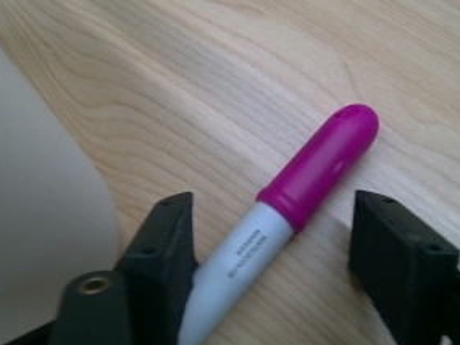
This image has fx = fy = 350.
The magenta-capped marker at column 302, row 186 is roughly 1.3cm across.
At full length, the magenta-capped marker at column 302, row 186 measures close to 3.8cm.
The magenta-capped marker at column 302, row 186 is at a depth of 9.2cm.
